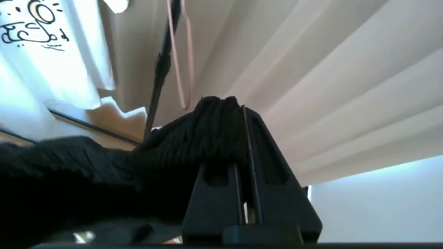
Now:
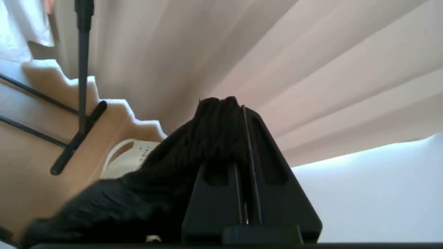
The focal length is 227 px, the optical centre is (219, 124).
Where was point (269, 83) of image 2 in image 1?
[321, 100]
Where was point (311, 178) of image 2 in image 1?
[370, 185]
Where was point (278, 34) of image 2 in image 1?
[332, 57]
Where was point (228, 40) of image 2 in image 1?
[278, 66]
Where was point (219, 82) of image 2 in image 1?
[269, 103]
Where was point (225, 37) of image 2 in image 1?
[276, 64]
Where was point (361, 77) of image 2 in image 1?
[425, 85]
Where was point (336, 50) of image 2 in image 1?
[395, 64]
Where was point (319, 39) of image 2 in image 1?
[376, 56]
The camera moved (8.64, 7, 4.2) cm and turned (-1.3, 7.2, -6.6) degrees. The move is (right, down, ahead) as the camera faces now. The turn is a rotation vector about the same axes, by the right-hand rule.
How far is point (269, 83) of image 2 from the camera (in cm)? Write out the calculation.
Match in image 1: (321, 100)
Lens distortion: small
With the camera's turn undone = (321, 100) rotated by (1.3, -7.2, 6.6) degrees = (291, 106)
Shift in y = 106 - 83 = 23 px
Pixels from centre = 106 - 124 = -18 px
Depth = (focal length * move down - pixels from centre * move ahead) / shift = (227 * 7 - (-18) * 4.2) / 23 = (1589 - (-75.6)) / 23 = 1664.6 / 23 = 72.4 cm
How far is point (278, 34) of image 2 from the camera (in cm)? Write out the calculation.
Match in image 1: (332, 57)
Lens distortion: small
With the camera's turn undone = (332, 57) rotated by (1.3, -7.2, 6.6) degrees = (306, 66)
Shift in y = 66 - 34 = 32 px
Pixels from centre = 66 - 124 = -58 px
Depth = (focal length * move down - pixels from centre * move ahead) / shift = (227 * 7 - (-58) * 4.2) / 32 = (1589 - (-243.6)) / 32 = 1832.6 / 32 = 57.3 cm
